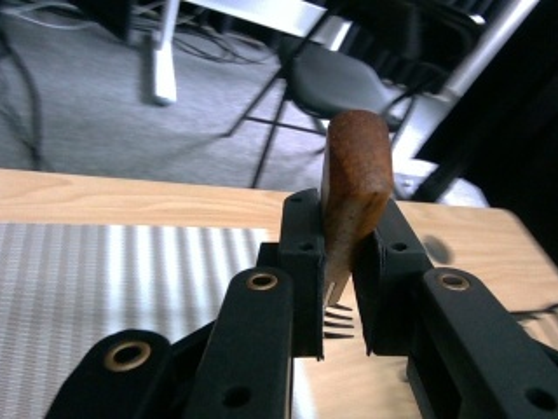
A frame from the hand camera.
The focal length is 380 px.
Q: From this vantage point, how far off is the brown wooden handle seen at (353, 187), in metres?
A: 0.073 metres
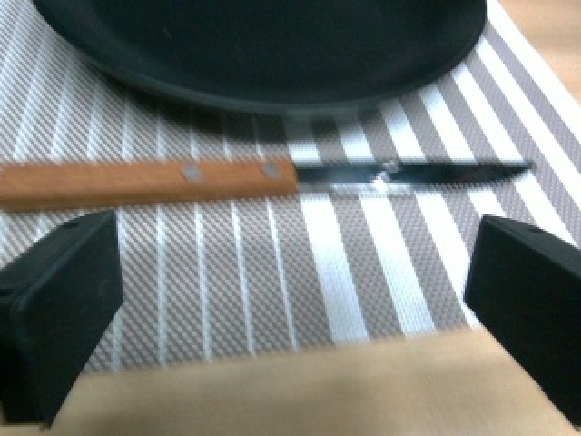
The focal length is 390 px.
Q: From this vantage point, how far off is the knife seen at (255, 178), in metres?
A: 0.134 metres
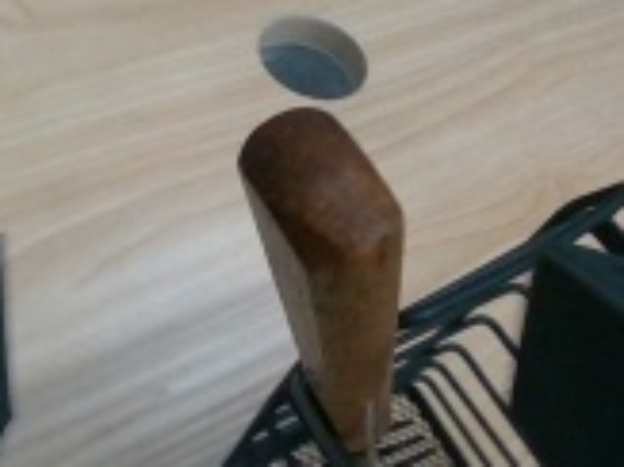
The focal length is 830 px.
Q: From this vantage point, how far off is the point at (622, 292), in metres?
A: 0.090 metres
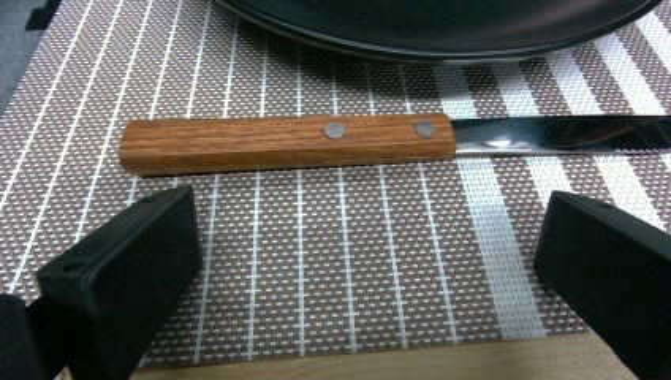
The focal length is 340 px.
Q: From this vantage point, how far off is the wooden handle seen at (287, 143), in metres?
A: 0.099 metres
